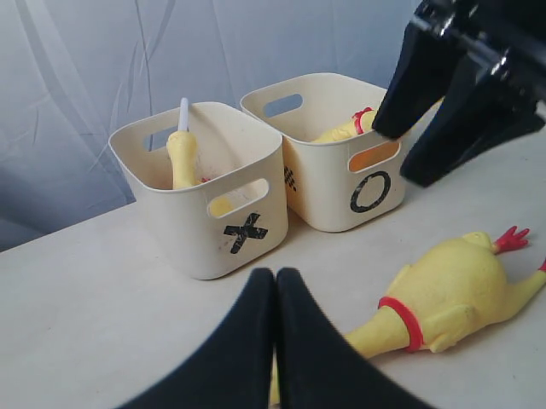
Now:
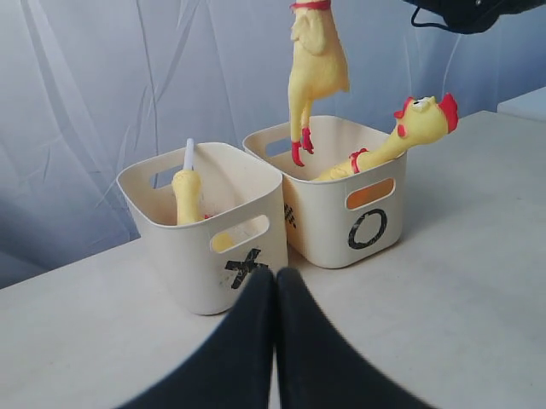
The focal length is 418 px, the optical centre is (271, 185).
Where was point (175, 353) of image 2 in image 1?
[174, 318]
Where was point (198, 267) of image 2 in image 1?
[195, 232]
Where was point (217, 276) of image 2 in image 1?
[216, 241]
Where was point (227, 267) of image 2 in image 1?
[226, 232]
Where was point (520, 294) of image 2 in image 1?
[527, 257]
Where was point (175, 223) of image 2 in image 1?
[171, 187]
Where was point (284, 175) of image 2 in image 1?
[284, 136]
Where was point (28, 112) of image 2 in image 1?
[13, 70]
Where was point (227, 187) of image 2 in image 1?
[224, 149]
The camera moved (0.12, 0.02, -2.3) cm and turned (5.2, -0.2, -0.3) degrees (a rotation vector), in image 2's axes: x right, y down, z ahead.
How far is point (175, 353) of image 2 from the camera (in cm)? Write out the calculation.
Same point in image 1: (174, 318)
Lens distortion: small
Corrected for the turn = (174, 318) rotated by (-5.2, 0.2, 0.3) degrees = (171, 360)
Parallax in y = 360 − 353 = 7 px, too small to triangulate
Depth ≈ 49.1 cm
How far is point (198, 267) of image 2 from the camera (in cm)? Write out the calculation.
Same point in image 1: (195, 232)
Lens distortion: small
Corrected for the turn = (195, 232) rotated by (-5.2, 0.2, 0.3) degrees = (195, 270)
Parallax in x = 195 − 198 = -3 px, too small to triangulate
Depth ≈ 49.3 cm
